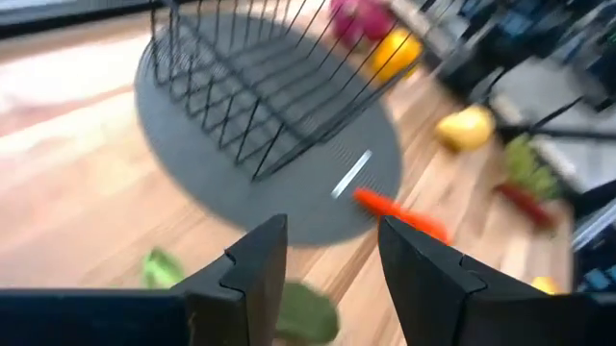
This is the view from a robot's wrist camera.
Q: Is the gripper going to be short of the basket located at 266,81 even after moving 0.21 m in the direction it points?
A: Yep
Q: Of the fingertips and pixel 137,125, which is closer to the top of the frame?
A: Pixel 137,125
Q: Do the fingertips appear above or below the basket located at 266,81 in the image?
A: Below
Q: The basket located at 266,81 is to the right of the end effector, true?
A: Nope
